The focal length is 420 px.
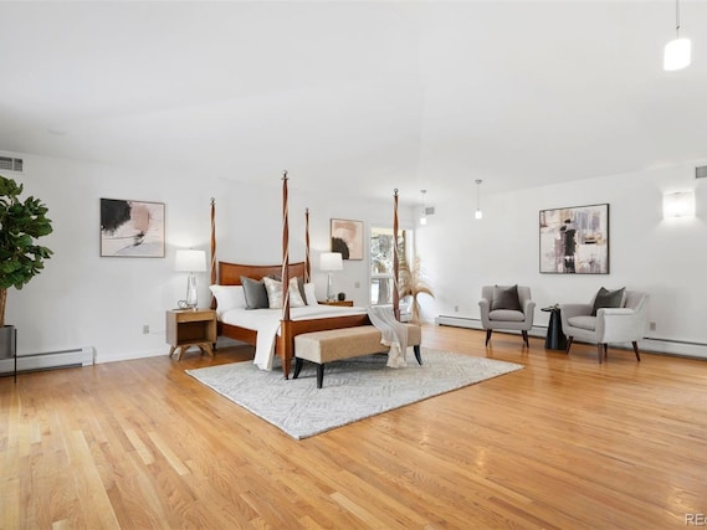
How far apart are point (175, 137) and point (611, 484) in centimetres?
448

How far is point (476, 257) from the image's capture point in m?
7.67

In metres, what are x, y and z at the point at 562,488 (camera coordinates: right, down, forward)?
(1.06, 1.14, 2.08)

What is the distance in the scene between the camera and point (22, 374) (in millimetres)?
4629

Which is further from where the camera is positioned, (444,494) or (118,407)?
(118,407)

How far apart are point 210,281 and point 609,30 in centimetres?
526

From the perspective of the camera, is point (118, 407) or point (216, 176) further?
point (216, 176)

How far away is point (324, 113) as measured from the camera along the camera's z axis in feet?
11.9

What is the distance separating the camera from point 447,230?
26.8 ft

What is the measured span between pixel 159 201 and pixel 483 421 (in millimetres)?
4807

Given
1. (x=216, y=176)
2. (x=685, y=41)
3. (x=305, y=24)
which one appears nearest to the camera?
(x=685, y=41)

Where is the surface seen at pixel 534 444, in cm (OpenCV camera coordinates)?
(115, 115, 260)

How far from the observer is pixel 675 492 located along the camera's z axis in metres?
2.02

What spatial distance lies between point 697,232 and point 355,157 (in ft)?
14.4

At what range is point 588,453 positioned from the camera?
96.6 inches

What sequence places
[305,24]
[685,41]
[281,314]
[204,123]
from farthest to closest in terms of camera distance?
[281,314]
[204,123]
[305,24]
[685,41]

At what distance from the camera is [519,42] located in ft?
8.20

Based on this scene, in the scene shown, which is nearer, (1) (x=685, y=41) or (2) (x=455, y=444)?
(1) (x=685, y=41)

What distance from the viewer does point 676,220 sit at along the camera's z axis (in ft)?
17.2

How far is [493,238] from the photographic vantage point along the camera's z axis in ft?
24.2

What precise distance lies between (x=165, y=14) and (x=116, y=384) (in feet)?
11.3

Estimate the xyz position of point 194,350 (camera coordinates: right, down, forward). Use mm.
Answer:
(-2180, 1180, 5791)

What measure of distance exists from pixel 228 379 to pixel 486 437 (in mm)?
2649
